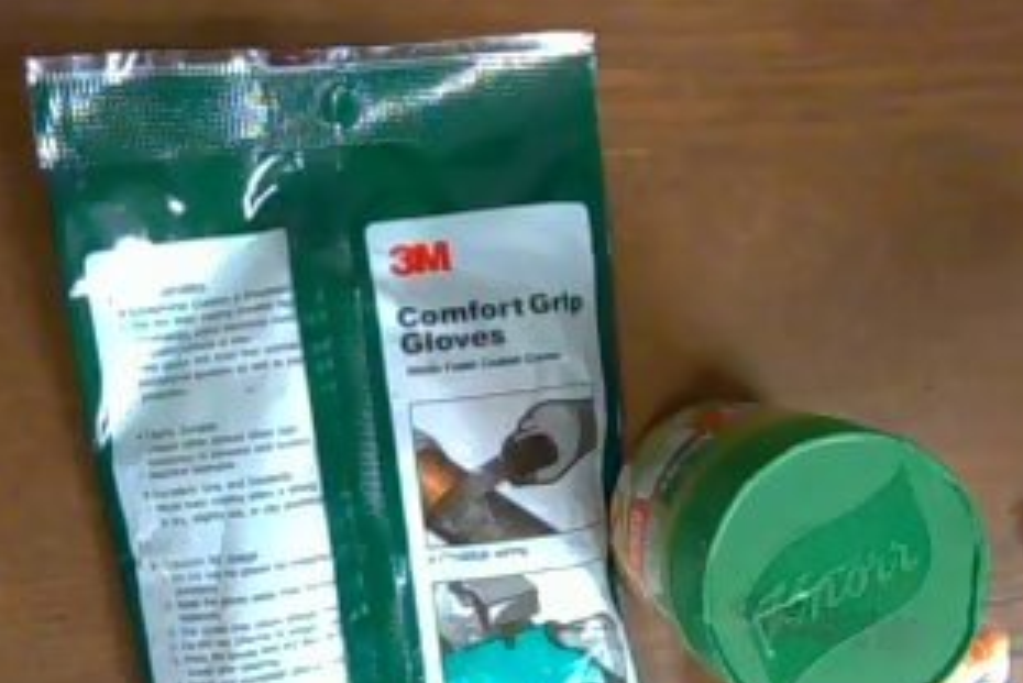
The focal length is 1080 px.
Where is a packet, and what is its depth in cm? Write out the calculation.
Pixel: (331, 209)
Opposite edges: (123, 560), (602, 513)
Size in the image = √((602 - 123)² + (560 - 513)²) = 481 px
Actual size ≈ 12.4 cm
Distance from the camera = focal length · actual size / size in the image = 1080 · 12.4 / 481 = 27.8 cm
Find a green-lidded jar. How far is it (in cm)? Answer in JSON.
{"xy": [800, 542], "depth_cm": 22.5}
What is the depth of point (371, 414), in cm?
27.6
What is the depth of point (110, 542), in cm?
28.2
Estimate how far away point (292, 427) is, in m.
0.273
